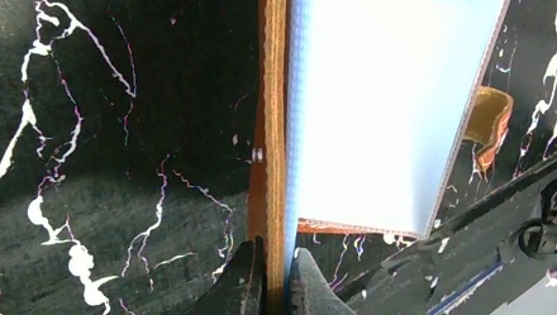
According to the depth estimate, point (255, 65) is 202 millimetres from the camera.
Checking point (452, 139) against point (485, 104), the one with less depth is point (452, 139).
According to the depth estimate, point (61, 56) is 158 millimetres from the camera.
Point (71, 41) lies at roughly 158 millimetres from the camera.
